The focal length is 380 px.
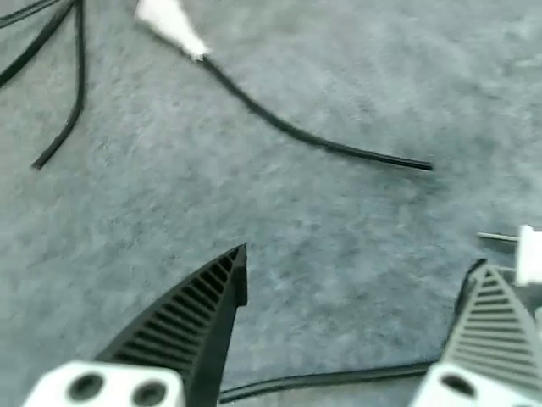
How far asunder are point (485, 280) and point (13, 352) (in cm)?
23.5

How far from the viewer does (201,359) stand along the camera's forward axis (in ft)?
0.281

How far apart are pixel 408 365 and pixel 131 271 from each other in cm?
14.0

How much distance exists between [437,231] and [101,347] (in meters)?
0.174

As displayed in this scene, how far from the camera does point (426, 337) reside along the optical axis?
0.162 meters

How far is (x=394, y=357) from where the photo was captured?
0.538 ft

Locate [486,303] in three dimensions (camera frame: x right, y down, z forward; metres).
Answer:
(0.054, 0.025, 0.096)

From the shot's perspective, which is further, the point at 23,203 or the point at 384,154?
the point at 23,203

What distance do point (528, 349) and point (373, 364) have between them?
9.4 centimetres

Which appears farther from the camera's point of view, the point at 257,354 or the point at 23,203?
the point at 23,203

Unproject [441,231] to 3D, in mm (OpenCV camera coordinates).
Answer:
(74, 12, 167)

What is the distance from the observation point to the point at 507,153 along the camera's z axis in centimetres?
16.4

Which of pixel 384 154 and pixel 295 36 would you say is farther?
pixel 295 36

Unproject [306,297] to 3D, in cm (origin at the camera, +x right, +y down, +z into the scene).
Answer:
(1.6, 4.3, 17.6)

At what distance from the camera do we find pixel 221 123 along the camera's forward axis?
0.658ft

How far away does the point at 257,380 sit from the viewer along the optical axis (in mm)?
176

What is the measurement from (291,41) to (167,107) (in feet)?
0.247

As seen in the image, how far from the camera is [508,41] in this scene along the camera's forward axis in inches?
6.74

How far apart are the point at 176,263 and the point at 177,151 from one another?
0.059 meters

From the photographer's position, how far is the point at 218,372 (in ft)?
0.323

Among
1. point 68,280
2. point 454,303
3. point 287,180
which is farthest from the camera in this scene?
point 68,280

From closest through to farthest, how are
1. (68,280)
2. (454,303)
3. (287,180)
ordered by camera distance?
(454,303), (287,180), (68,280)

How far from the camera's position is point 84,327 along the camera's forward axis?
0.202m
